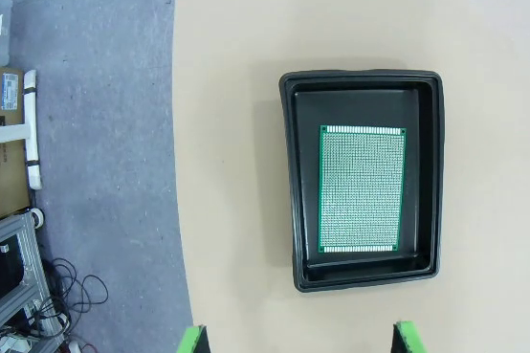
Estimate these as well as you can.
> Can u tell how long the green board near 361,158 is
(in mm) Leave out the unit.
119
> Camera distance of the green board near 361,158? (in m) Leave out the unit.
0.306
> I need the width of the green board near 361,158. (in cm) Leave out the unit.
7.9
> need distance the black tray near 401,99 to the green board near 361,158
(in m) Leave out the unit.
0.067
